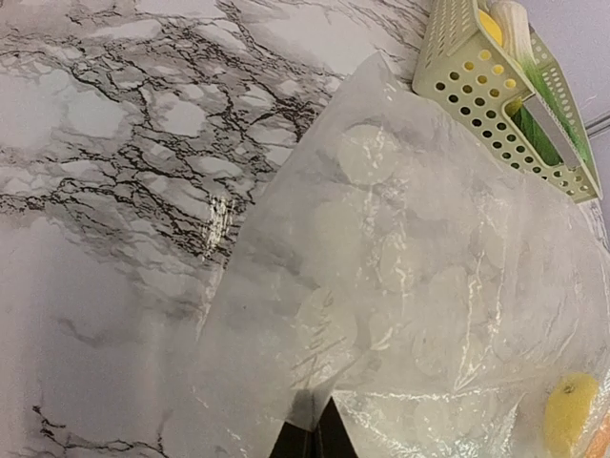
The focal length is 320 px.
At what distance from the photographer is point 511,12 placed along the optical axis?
0.854ft

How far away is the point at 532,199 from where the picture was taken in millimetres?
249

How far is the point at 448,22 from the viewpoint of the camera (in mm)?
225

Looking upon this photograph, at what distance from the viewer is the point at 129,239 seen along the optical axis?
0.118m

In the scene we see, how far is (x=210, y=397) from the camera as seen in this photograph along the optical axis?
0.115 meters

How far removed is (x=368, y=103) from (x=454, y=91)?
0.257ft

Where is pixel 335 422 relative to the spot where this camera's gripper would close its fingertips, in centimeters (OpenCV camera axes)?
(0.5, -0.6, -2.1)

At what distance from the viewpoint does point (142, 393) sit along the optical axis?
104 millimetres

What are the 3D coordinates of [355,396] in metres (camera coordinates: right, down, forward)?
(0.022, 0.079, 0.144)

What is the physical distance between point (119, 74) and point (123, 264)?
9.8 cm

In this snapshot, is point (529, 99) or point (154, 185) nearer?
point (154, 185)

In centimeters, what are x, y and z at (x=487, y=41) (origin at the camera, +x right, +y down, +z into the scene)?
(11.8, -12.9, 16.6)

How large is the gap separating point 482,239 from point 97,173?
0.247 metres

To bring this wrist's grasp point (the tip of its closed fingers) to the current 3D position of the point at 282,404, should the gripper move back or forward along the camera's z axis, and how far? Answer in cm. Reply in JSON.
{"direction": "forward", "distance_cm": 3.2}

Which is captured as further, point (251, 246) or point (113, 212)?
point (251, 246)

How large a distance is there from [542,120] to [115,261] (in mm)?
276

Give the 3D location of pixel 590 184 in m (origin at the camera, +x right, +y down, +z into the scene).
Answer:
(0.251, -0.045, 0.211)

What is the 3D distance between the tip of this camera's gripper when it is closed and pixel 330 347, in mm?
53

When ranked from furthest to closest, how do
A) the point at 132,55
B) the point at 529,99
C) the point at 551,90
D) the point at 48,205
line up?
the point at 551,90 > the point at 529,99 > the point at 132,55 > the point at 48,205

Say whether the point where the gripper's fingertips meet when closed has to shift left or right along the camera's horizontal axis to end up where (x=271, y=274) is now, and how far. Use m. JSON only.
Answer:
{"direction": "left", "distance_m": 0.019}

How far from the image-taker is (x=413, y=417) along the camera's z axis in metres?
0.155

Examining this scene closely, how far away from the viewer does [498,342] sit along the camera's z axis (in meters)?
0.201

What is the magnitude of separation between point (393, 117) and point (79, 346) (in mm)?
218

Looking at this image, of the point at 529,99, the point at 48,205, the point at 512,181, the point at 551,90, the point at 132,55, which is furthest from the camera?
the point at 551,90

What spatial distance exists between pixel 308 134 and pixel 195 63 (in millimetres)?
76

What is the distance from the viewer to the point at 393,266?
175 millimetres

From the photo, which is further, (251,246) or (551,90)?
(551,90)
